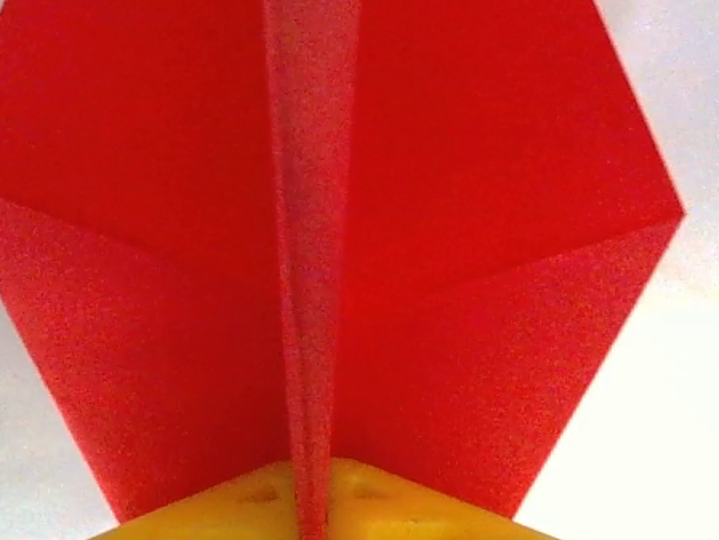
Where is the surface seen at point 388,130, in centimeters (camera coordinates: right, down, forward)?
(0.3, -1.6, 7.4)

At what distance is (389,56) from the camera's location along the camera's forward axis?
0.244 ft

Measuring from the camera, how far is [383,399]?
3.08 inches

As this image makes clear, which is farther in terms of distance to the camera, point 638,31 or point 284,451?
point 638,31

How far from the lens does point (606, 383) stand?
0.123 metres

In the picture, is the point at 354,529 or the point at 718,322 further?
the point at 718,322

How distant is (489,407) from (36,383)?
71 millimetres

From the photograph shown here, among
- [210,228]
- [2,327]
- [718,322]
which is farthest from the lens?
[718,322]

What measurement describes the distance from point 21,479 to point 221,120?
7.3cm

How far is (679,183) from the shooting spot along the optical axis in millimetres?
119

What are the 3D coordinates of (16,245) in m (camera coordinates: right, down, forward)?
(-0.040, -0.003, 0.069)

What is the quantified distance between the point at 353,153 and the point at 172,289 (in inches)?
1.02

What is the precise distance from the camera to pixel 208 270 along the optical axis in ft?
0.225

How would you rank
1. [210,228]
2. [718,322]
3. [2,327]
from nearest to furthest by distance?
[210,228] < [2,327] < [718,322]

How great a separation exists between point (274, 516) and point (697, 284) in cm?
9.3

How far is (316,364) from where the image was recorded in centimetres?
7.2

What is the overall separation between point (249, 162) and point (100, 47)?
2.2 centimetres

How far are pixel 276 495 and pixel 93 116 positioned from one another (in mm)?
50

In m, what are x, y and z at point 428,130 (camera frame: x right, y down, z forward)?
(0.008, -0.017, 0.075)

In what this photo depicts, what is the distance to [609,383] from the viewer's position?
123 mm

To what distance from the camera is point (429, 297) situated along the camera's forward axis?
0.074 metres

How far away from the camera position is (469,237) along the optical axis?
2.98 inches

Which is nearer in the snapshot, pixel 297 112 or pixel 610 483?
pixel 297 112
